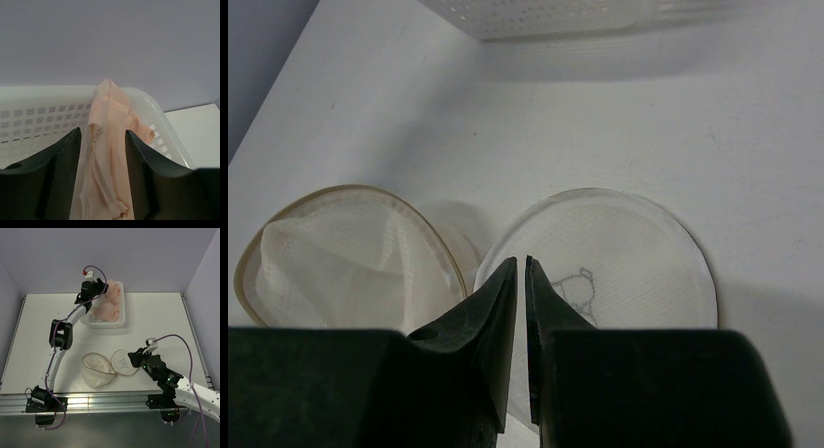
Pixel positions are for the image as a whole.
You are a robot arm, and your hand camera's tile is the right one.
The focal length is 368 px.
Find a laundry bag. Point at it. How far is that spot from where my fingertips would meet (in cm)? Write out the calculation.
Where the fingertips would meet: at (520, 267), depth ≈ 14.9 cm
Laundry bag: at (330, 252), depth ≈ 29.0 cm
Forward = object depth - fingertip depth = 29.0 - 14.9 = 14.1 cm
Right of the fingertips ≈ -15.6 cm
Down from the fingertips ≈ 0.6 cm
Total distance = sqrt(forward^2 + right^2 + down^2) = sqrt(14.1^2 + (-15.6)^2 + 0.6^2) = 21.0 cm
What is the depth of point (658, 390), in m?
0.031
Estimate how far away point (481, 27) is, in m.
0.366
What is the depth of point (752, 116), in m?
0.246
